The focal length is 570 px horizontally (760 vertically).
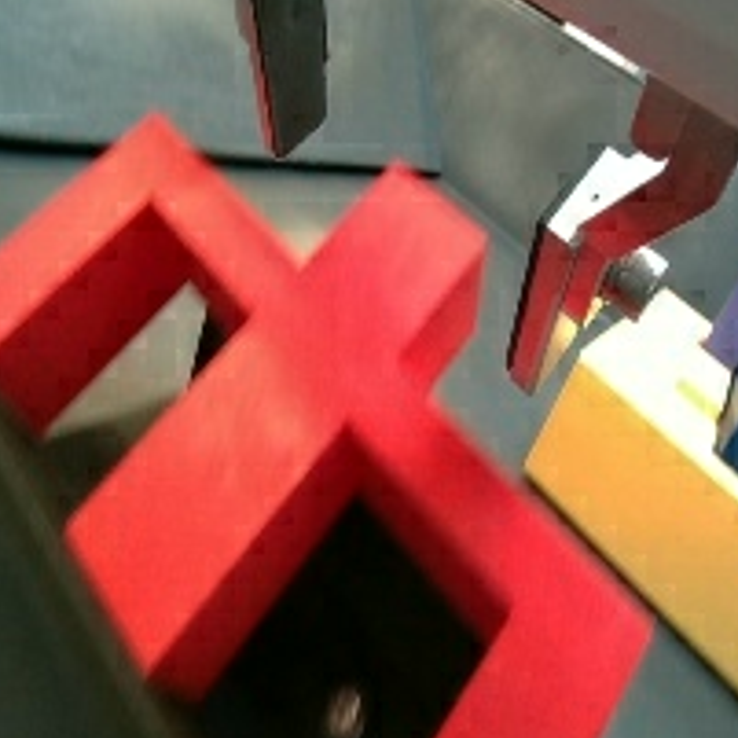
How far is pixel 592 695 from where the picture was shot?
98 millimetres

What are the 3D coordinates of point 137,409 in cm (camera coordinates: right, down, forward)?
(-7.4, 1.0, 18.3)

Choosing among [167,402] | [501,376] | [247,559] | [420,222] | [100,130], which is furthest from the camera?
[501,376]

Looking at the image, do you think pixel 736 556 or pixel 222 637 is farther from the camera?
pixel 736 556

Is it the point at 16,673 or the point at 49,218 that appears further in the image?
the point at 49,218

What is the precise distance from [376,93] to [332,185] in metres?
0.12

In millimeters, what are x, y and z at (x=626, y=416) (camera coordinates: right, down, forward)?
(107, 15, 238)

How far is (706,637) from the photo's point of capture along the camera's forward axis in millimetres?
231

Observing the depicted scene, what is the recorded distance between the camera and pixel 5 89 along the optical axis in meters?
0.26

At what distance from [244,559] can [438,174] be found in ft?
1.70

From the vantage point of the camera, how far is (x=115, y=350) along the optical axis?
6.51 inches

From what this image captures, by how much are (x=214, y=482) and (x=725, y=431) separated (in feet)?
0.74

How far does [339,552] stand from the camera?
0.547ft

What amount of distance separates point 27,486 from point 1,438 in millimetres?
12

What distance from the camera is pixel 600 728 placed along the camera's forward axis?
0.314 feet

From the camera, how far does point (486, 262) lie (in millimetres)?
473

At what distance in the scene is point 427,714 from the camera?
155mm

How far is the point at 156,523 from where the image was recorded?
0.12 meters

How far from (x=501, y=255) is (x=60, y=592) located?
452 millimetres

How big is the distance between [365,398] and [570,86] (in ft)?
1.58

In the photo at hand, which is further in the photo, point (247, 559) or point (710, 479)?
point (710, 479)

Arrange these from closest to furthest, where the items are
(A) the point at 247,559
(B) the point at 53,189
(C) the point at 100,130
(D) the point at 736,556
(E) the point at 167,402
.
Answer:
(A) the point at 247,559, (E) the point at 167,402, (D) the point at 736,556, (B) the point at 53,189, (C) the point at 100,130

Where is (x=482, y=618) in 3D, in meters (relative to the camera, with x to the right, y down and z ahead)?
(0.024, 0.039, 0.120)
